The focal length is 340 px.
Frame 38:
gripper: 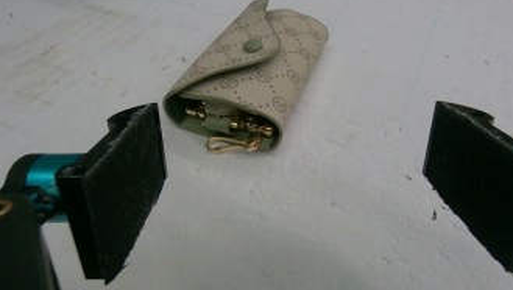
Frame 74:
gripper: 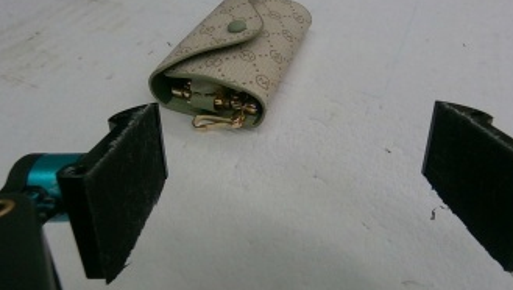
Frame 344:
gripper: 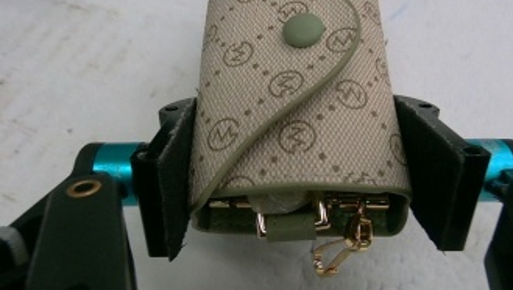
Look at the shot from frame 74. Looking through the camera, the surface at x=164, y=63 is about 17.0 cm away.
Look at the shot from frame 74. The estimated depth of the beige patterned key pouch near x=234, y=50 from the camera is 17.8 cm.
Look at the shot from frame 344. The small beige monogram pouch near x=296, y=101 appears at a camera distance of 8.5 cm.
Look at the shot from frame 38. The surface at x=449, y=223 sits 14.4 cm from the camera.
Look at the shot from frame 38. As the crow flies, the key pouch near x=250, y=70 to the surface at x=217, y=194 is 6.5 cm.
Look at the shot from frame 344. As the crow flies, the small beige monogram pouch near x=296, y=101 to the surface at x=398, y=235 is 6.6 cm.
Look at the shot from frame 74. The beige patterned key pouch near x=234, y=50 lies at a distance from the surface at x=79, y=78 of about 9.9 cm.
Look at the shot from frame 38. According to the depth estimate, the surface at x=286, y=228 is 14.4 cm from the camera.
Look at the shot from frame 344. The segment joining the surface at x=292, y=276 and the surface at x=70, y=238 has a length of 7.4 cm.
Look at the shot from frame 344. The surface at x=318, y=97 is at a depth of 8.7 cm.
